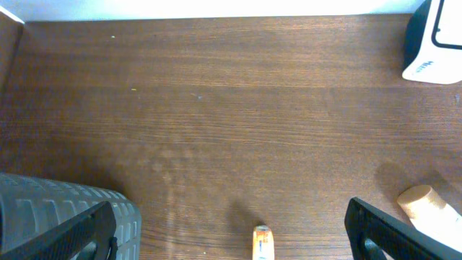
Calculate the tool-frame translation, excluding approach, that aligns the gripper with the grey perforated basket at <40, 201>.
left 0.146 metres, down 0.055 metres
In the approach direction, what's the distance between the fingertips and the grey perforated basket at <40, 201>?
approx. 0.065 metres
